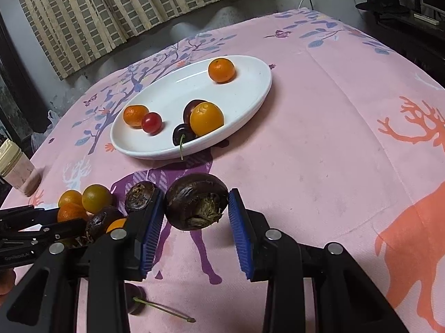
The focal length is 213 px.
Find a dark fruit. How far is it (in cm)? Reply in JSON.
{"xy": [196, 203], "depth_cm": 11.2}
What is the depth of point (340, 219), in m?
0.12
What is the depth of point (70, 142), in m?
0.45
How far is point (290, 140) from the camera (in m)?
0.20
